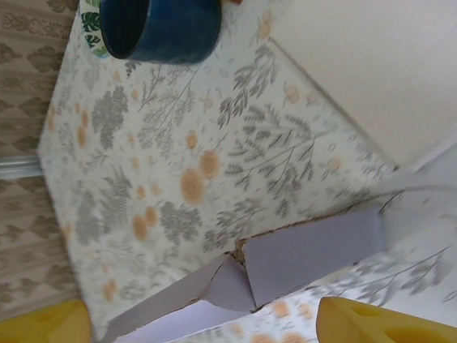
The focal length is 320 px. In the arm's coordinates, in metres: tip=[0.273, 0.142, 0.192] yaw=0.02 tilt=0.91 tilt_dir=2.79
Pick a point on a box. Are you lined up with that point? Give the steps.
Box: at (268, 265)
Going straight down, the gripper lands at: (410, 218)
Error right in the picture ≈ -0.021 m
Error up in the picture ≈ -0.006 m
Picture right, in the arm's axes = (cos(yaw), sin(yaw)) = (cos(0.02), sin(0.02)) = (1.000, 0.020)
Picture up, in the arm's axes = (-sin(yaw), cos(yaw)) = (-0.020, 1.000)
Move = error right · picture right + error up · picture up = -0.021 · (1.000, 0.020) + (-0.006) · (-0.020, 1.000) = (-0.021, -0.006) m
New position = tip + move = (0.273, 0.142) + (-0.021, -0.006) = (0.252, 0.136) m
Length of the move = √((-0.021)² + (-0.006)²) = 0.022 m
Lined up (within 0.02 m)? 0.022 ≥ 0.02, so no
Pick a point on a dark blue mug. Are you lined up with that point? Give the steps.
Dark blue mug: at (162, 32)
Going straight down, the gripper lands at: (410, 218)
Error right in the picture ≈ -0.167 m
Error up in the picture ≈ 0.145 m
Picture right, in the arm's axes = (cos(yaw), sin(yaw)) = (cos(0.02), sin(0.02)) = (1.000, 0.020)
Picture up, in the arm's axes = (-sin(yaw), cos(yaw)) = (-0.020, 1.000)
Move = error right · picture right + error up · picture up = -0.167 · (1.000, 0.020) + 0.145 · (-0.020, 1.000) = (-0.170, 0.142) m
New position = tip + move = (0.273, 0.142) + (-0.170, 0.142) = (0.103, 0.284) m
Length of the move = √((-0.170)² + 0.142²) = 0.222 m
Lined up (within 0.02 m)? 0.222 ≥ 0.02, so no
